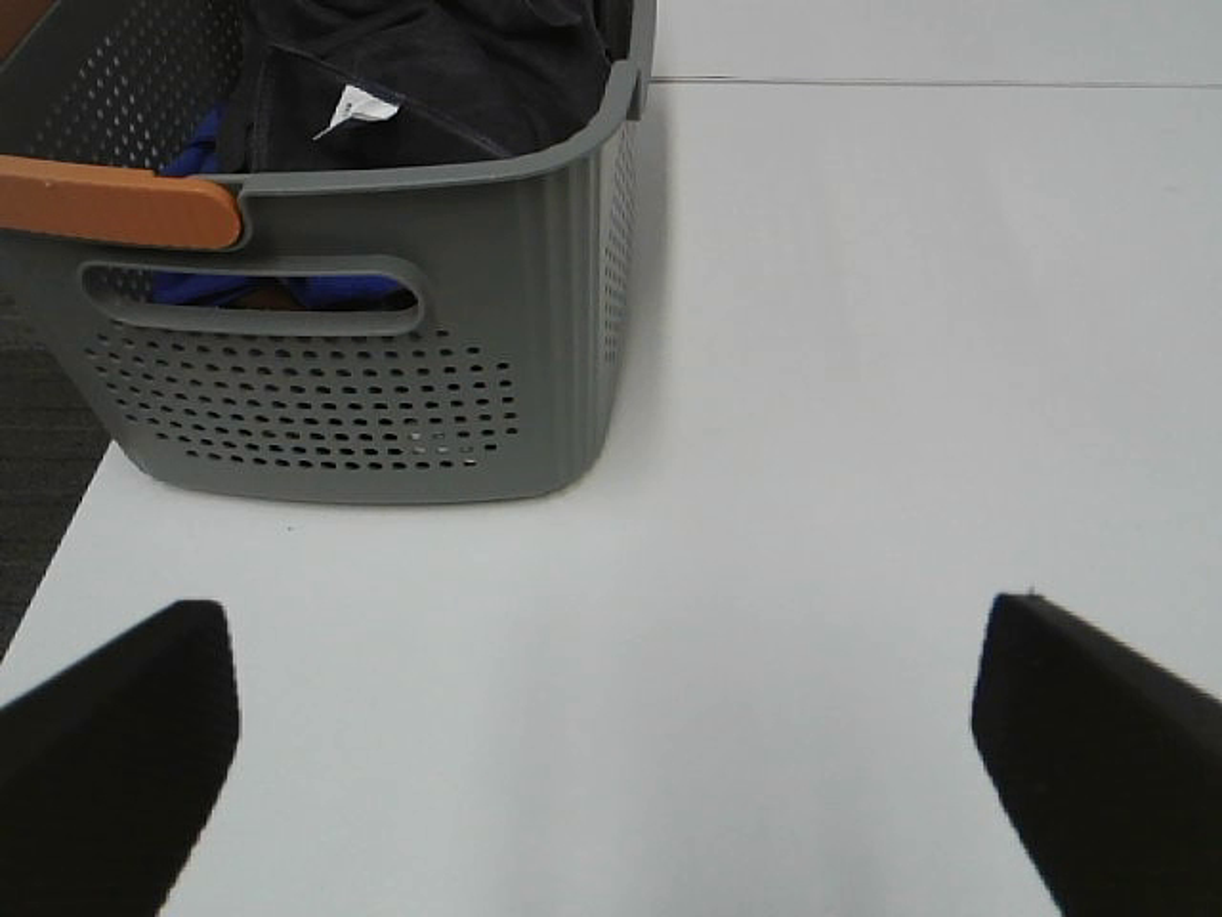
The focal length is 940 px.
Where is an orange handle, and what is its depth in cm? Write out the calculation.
Pixel: (113, 203)
Endpoints: (116, 242), (123, 168)
Size in the image = √((123 − 116)² + (242 − 168)²) = 74 px
True size ≈ 2.5 cm
Depth = focal length × true size ÷ size in the image = 940 × 2.5 ÷ 74 = 31.8 cm
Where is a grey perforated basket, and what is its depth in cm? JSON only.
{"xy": [384, 400], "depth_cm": 38.3}
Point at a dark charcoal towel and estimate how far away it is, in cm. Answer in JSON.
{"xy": [430, 67], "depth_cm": 52.0}
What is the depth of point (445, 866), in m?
0.34
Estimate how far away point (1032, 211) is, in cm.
59.3
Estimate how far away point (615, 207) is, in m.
0.38
